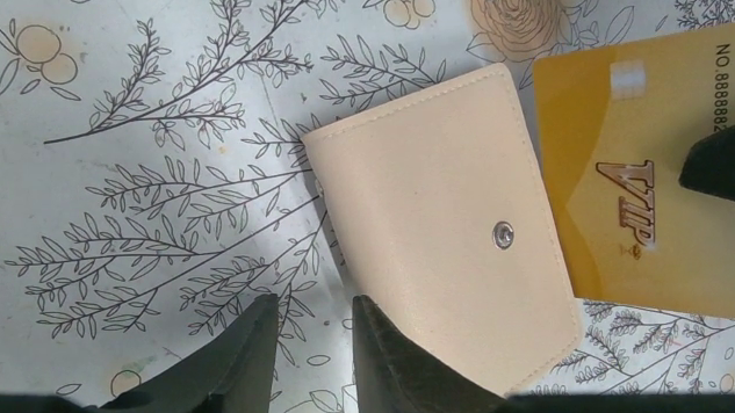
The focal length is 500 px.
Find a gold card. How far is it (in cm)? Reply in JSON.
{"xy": [633, 98], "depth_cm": 14.2}
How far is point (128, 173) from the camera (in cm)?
13.7
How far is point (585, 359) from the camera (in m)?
0.195
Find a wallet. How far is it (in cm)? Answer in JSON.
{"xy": [424, 164], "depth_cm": 14.8}
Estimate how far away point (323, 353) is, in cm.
15.9
